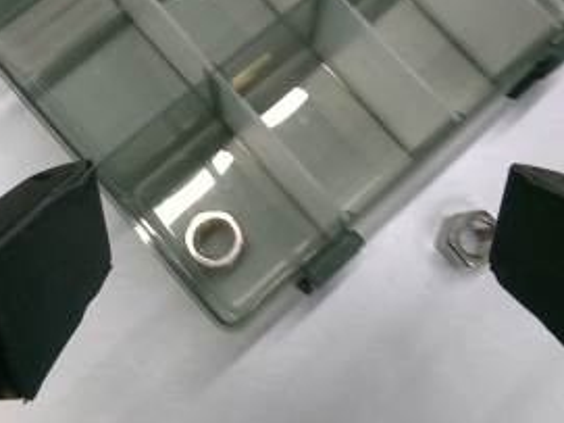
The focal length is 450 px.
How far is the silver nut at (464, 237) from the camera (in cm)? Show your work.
Physical span ≈ 2.2 cm
Opposite edges: (458, 268), (471, 211)
Span in pixels = √((471 − 458)² + (268 − 211)²) = 58 px
Distance from the camera = focal length × physical span / span in pixels = 450 × 2.2 / 58 = 17.1 cm
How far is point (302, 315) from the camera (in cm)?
17.4
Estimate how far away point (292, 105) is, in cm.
18.4
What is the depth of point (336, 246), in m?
0.144
